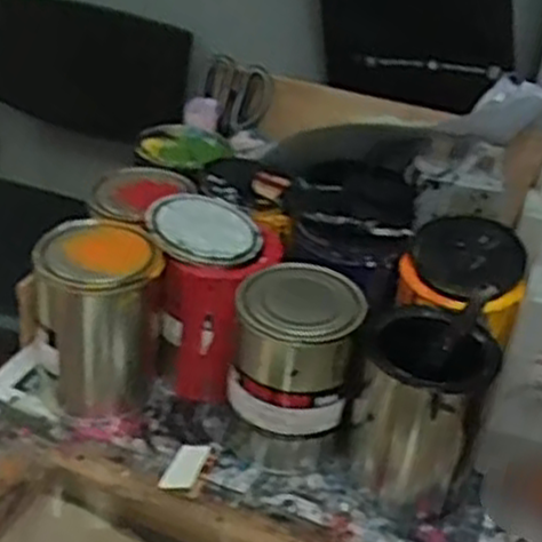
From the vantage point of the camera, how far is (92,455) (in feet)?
2.433

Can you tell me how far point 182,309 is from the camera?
76.4 cm

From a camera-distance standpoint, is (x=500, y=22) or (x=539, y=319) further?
(x=500, y=22)

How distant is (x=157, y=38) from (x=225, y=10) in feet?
0.369

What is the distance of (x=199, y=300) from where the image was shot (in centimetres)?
75.5

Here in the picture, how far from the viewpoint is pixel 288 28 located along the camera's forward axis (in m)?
1.093

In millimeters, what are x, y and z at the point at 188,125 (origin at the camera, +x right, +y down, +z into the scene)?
(-93, -163, 964)

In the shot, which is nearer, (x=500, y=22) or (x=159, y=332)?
(x=159, y=332)

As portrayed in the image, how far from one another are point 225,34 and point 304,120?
234 millimetres

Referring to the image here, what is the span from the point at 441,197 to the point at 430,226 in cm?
3.4

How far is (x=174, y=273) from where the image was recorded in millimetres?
747

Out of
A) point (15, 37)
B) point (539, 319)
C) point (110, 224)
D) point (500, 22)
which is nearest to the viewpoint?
point (539, 319)

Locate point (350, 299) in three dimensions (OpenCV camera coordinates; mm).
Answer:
(67, 23, 733)

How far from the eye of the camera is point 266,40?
1.148 m

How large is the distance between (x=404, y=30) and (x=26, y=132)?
585 mm

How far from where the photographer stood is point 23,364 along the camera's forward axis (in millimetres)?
796

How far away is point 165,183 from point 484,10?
1.287 feet

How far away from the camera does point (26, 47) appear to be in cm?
120.0

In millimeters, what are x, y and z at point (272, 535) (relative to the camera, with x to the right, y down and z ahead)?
(1, 206, 691)

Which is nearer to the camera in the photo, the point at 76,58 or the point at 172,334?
the point at 172,334

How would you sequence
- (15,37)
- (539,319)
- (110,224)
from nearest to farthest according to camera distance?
(539,319)
(110,224)
(15,37)

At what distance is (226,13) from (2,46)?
32.4cm

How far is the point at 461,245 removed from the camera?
0.791m
